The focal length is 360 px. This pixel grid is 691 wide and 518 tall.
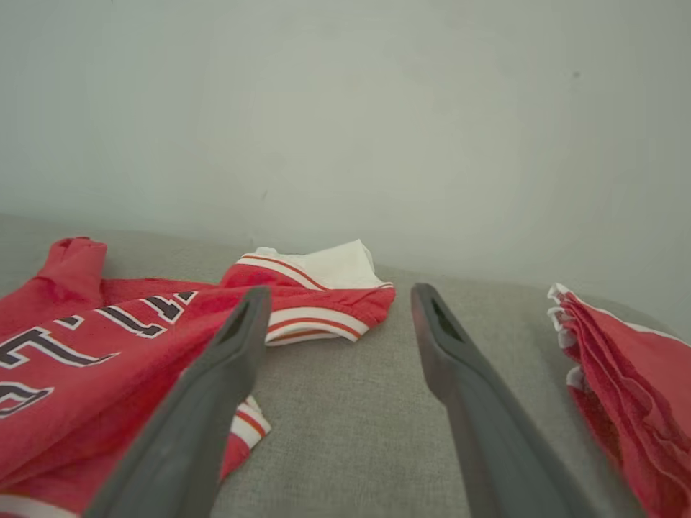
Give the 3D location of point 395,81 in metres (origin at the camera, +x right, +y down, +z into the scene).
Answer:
(0.060, -0.213, 0.420)

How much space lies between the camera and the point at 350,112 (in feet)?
1.462

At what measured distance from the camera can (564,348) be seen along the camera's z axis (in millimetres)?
253

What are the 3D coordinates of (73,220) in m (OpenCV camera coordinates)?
(-0.462, -0.065, 0.594)

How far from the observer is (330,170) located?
48.9 cm

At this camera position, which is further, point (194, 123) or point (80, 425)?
point (194, 123)

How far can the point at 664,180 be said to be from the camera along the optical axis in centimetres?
42.6

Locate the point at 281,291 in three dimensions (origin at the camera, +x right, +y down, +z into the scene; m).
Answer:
(-0.047, 0.024, 0.265)

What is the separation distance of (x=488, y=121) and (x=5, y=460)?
492 millimetres

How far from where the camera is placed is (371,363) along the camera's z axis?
25.2 centimetres

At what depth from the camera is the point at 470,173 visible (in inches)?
18.19

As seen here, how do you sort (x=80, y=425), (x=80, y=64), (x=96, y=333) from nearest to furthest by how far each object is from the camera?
1. (x=80, y=425)
2. (x=96, y=333)
3. (x=80, y=64)

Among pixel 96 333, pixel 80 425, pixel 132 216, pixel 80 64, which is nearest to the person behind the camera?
pixel 80 425

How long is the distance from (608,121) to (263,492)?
505 mm

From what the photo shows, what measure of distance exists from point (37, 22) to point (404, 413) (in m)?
0.636

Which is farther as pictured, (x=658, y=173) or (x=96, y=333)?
(x=658, y=173)

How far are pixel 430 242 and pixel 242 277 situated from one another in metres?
0.317

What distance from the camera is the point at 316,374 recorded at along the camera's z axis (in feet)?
0.783

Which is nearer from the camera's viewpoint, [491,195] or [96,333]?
[96,333]

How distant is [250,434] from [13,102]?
624 mm

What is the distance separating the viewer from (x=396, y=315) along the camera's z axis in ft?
0.990

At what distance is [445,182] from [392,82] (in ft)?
0.472

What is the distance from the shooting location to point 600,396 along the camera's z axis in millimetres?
203
